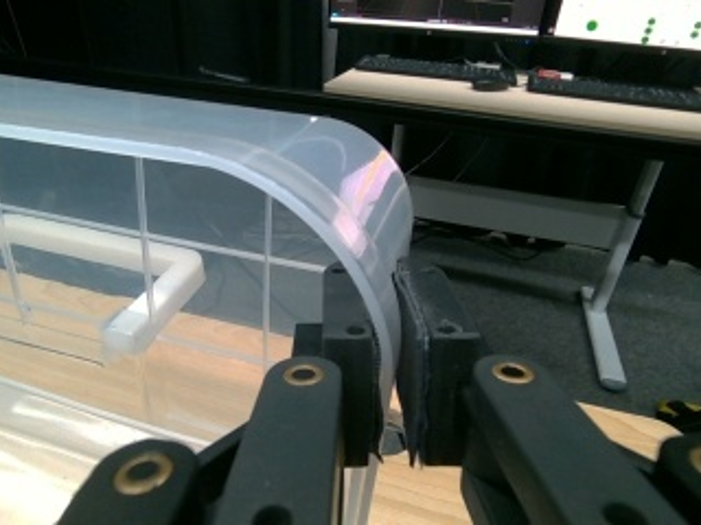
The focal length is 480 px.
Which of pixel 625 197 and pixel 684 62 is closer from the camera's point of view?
pixel 684 62

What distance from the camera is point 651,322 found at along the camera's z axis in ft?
5.464

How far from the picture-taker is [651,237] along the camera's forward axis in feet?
6.322

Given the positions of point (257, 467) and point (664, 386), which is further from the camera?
point (664, 386)

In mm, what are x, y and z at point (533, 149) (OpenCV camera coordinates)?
(678, -419, 1777)

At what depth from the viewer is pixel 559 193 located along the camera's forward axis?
1821 mm

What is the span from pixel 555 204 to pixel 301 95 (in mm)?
956

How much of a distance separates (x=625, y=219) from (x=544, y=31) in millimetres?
628

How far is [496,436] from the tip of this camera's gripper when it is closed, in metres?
0.052

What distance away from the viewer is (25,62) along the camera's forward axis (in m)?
1.148

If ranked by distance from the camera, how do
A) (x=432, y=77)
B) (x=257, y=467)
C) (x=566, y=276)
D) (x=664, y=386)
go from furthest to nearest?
(x=566, y=276), (x=664, y=386), (x=432, y=77), (x=257, y=467)

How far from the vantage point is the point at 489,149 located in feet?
5.911

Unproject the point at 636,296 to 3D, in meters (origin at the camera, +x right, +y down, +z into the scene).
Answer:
(1.070, 0.127, 1.797)

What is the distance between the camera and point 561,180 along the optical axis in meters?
1.789

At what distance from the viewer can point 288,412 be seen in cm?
6.4

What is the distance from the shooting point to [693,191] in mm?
1800

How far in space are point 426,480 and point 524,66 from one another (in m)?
1.367

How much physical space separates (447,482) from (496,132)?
812 millimetres

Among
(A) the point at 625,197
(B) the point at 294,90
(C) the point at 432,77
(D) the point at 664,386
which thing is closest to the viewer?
(B) the point at 294,90

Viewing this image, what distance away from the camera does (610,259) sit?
5.135 ft

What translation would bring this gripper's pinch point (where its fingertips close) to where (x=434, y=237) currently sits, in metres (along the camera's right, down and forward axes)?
(0.362, -0.118, 1.990)

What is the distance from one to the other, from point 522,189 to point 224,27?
123.6 centimetres

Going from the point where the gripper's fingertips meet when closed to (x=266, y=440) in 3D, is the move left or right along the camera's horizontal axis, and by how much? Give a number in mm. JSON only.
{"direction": "left", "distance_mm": 17}

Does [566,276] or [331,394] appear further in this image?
[566,276]

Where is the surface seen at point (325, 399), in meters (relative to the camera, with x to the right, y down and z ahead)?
(-0.004, 0.019, 0.067)

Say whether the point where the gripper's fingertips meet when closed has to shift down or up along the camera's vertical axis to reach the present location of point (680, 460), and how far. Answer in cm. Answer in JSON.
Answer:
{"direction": "down", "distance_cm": 1.7}

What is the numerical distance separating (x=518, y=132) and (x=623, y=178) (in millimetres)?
946
